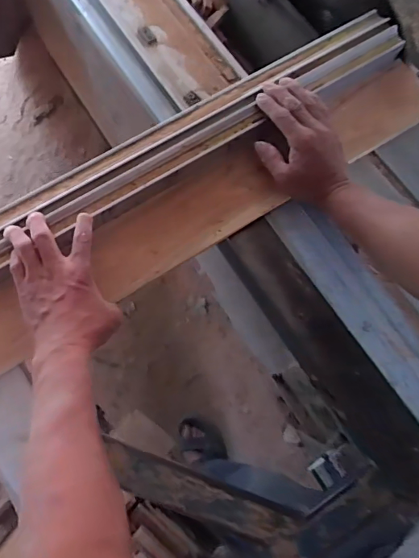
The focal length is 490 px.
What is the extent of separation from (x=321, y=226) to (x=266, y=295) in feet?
0.369

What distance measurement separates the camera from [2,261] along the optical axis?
0.544 m

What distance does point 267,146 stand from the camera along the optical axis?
62.0 centimetres

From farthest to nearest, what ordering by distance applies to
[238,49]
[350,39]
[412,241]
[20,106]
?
[20,106] → [238,49] → [350,39] → [412,241]

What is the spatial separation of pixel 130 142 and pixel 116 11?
1.085 ft

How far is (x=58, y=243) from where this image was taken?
1.764 ft

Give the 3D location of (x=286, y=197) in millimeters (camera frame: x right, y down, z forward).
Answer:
(97, -106, 643)

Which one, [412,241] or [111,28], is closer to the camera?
[412,241]

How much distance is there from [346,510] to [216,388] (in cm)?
76.6

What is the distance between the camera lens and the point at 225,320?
1368 millimetres

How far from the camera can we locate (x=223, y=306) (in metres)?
1.361

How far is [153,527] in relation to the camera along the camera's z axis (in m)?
0.777

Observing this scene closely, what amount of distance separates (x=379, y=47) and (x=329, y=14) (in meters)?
0.169

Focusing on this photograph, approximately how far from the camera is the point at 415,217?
458 millimetres

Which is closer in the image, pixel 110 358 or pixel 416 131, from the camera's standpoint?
pixel 416 131

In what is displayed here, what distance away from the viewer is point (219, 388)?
1.355m

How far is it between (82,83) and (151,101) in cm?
78.8

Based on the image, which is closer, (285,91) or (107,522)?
(107,522)

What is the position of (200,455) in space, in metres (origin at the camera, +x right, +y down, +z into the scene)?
(-0.030, 0.446, 1.292)

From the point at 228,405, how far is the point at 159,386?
198 mm

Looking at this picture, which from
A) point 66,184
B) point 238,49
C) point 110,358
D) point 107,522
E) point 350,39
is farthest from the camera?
point 110,358

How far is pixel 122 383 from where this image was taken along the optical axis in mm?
1401

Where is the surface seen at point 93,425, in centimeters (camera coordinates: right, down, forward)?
(-10.4, 13.0, 43.8)
